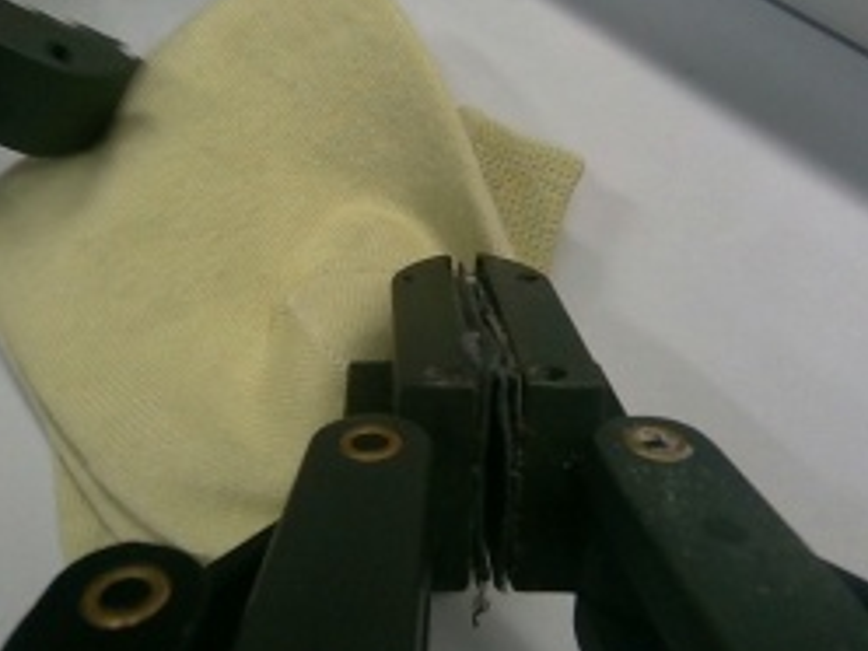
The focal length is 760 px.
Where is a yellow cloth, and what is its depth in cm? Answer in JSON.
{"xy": [183, 257], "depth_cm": 11.7}
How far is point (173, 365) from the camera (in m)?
0.112
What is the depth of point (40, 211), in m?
0.128
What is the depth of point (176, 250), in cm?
11.8
